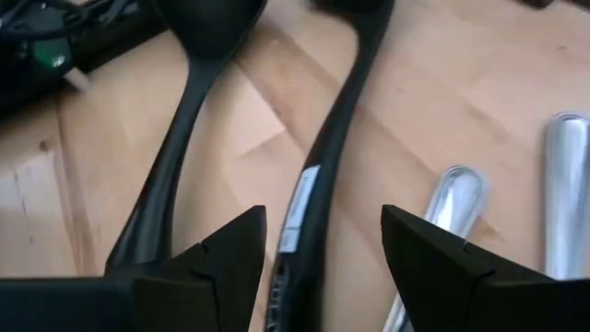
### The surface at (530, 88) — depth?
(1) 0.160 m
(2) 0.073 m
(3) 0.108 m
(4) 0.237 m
1

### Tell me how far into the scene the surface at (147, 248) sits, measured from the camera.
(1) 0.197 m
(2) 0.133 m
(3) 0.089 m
2

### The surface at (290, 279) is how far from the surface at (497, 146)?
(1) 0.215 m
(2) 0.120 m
2

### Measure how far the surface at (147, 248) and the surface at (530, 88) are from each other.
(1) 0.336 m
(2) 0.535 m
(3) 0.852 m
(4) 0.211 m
4

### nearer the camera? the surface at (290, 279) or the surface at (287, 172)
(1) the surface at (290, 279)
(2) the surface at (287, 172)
1

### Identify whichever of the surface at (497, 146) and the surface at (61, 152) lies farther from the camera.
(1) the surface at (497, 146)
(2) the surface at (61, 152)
2

